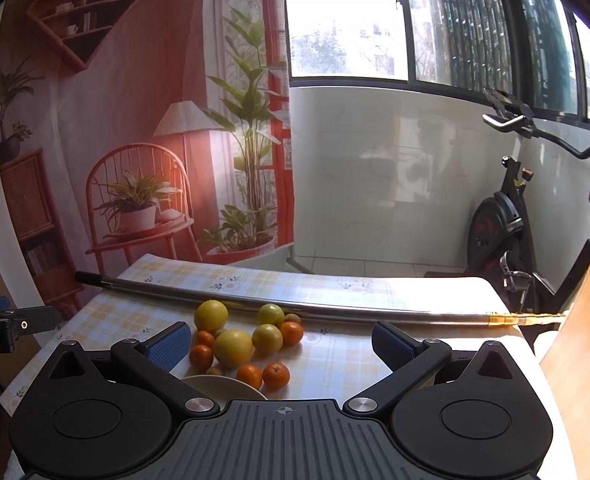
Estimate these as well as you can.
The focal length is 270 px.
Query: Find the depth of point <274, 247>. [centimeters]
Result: About 136.5 cm from the camera.
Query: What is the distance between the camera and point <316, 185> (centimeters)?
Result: Its depth is about 148.9 cm.
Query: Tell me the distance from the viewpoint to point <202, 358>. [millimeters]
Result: Around 364 mm.
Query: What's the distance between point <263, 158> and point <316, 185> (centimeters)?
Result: Straight line: 40.8 cm.
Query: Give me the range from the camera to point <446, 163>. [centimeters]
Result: The camera is 130.7 cm from point <446, 163>.
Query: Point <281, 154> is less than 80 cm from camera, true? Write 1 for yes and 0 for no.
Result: 0
